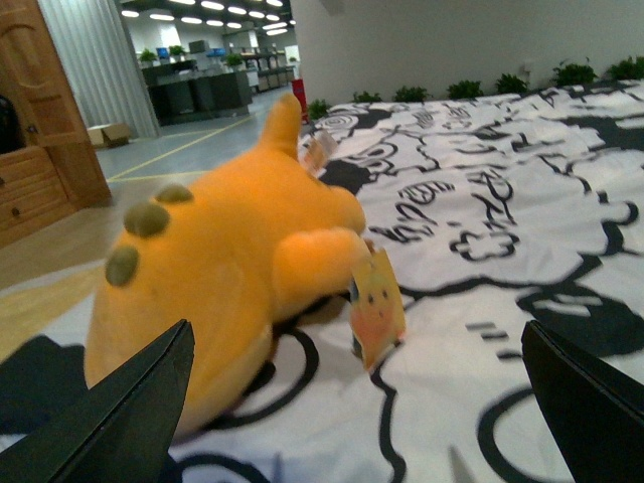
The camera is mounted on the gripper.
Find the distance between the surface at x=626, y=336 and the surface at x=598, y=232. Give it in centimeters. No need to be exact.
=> 15
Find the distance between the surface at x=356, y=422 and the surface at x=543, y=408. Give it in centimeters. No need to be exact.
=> 13
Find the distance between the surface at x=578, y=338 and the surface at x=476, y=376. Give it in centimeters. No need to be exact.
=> 8
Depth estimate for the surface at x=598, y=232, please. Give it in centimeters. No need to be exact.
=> 36
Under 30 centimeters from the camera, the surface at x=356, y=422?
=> Yes.
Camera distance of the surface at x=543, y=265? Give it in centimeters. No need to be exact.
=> 33
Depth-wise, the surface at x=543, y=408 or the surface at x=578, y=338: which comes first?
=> surface at x=543, y=408
